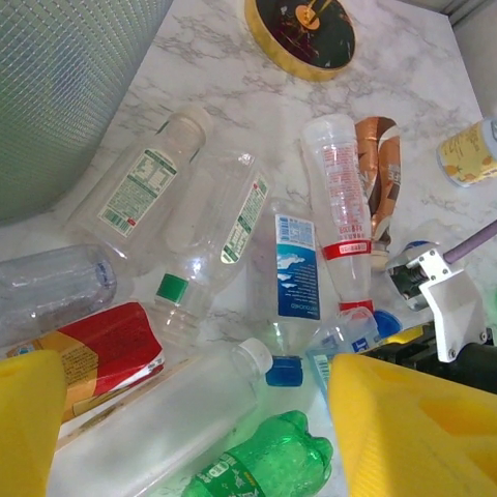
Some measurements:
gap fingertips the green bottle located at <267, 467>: 23.7 centimetres
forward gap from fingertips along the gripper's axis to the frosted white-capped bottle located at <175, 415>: 11.9 centimetres
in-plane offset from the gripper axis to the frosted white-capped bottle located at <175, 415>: Left by 1.6 centimetres, then down by 17.0 centimetres
